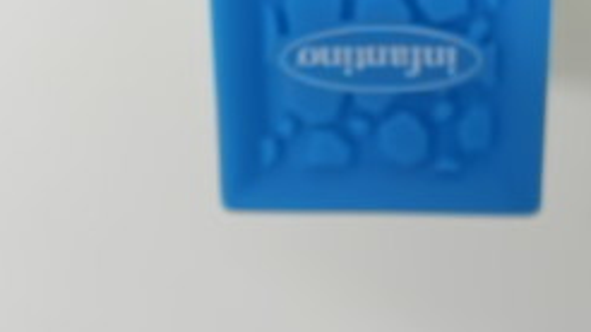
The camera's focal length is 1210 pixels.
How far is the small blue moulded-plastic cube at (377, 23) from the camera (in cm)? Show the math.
True size ≈ 5.3 cm
Endpoints: (215, 20), (548, 27)
Size in pixels = sqrt((548 - 215)^2 + (27 - 20)^2) = 333 px
Depth = focal length * true size / size in pixels = 1210 * 5.3 / 333 = 19.3 cm
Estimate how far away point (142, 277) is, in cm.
31.8
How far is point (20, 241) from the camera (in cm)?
31.5
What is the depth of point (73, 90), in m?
0.304
